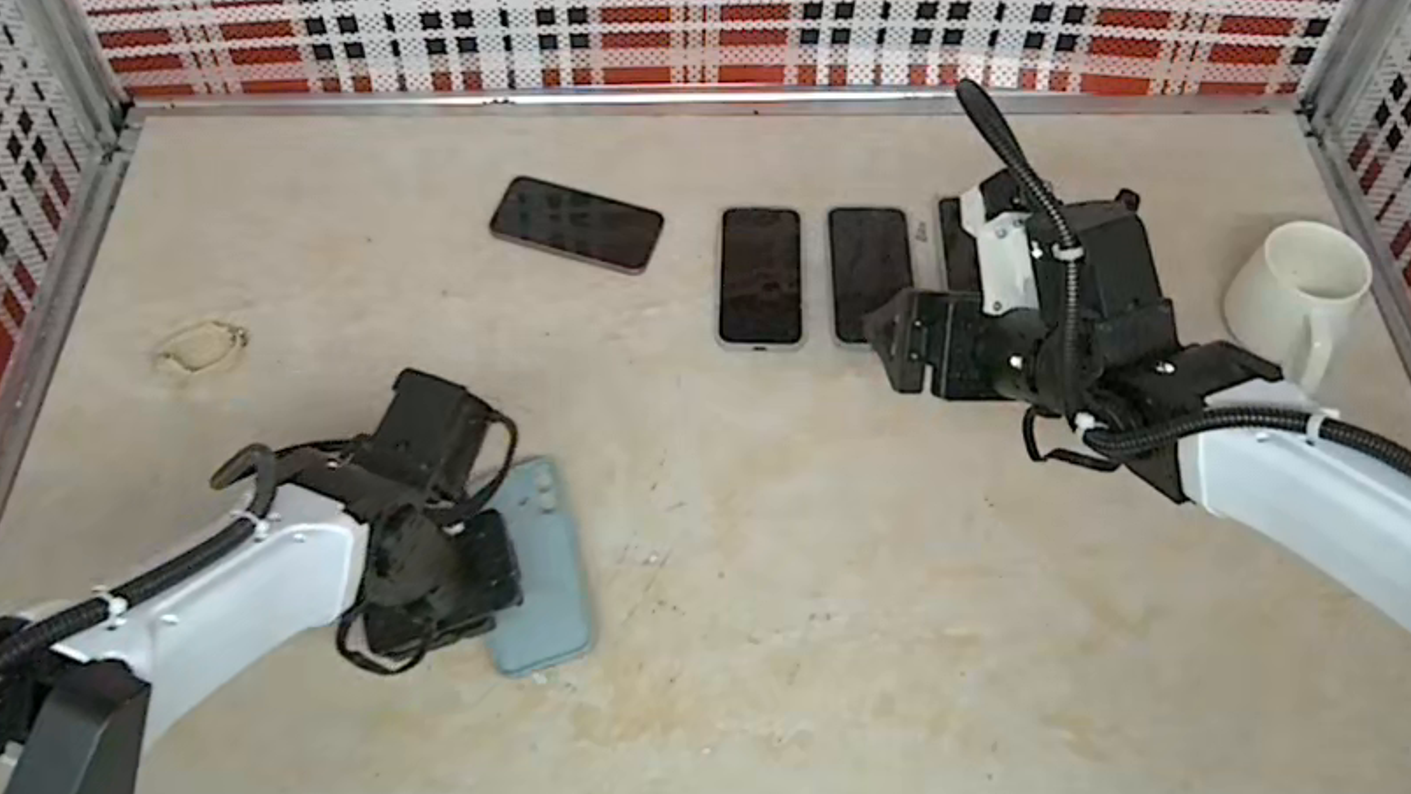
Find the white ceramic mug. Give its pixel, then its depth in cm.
(1294, 301), 99.1 cm
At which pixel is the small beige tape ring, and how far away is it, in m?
(206, 345), 1.056 m
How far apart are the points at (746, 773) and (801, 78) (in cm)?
66.7
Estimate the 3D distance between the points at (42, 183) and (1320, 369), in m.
1.099
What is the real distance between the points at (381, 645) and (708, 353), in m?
0.372
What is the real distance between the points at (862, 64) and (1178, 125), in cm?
30.8
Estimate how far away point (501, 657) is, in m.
0.875
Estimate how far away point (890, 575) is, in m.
0.936
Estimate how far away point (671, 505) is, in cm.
97.0
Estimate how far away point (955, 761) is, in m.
0.860
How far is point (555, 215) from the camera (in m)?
1.110
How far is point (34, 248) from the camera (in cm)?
116.3
